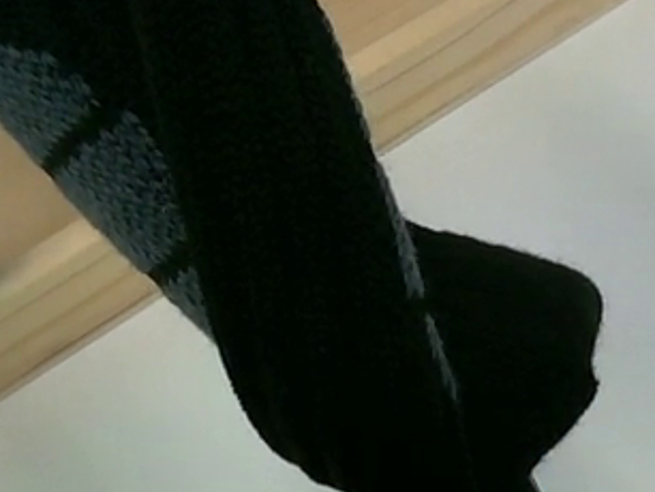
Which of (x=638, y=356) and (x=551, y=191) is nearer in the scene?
(x=638, y=356)

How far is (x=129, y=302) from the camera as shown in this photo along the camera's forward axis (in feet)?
1.31

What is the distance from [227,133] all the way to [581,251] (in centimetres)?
32.1

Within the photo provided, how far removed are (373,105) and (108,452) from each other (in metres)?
0.20

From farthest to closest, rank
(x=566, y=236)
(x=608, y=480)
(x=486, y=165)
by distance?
1. (x=486, y=165)
2. (x=566, y=236)
3. (x=608, y=480)

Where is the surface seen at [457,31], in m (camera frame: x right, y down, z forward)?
(0.062, -0.102, 0.406)

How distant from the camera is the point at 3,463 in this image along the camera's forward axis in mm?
372

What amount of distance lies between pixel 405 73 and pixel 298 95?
13.31 inches

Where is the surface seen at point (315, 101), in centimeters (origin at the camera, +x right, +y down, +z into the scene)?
(-0.1, -1.2, 7.6)

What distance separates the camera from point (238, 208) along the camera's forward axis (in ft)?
0.25

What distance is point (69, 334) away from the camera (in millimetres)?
390

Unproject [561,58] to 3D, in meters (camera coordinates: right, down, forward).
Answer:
(0.125, -0.100, 0.444)

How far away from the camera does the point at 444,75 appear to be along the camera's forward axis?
42.0 cm

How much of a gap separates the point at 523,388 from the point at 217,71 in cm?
5.6

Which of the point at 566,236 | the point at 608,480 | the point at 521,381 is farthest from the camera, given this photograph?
the point at 566,236

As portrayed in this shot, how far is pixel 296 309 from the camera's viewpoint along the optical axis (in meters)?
0.08

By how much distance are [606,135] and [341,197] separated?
361mm

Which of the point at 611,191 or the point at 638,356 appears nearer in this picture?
the point at 638,356

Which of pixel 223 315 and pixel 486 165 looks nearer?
pixel 223 315

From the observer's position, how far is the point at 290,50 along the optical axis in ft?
0.25

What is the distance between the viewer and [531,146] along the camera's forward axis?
0.41 metres

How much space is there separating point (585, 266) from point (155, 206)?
12.28 inches

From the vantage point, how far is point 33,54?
0.09 meters
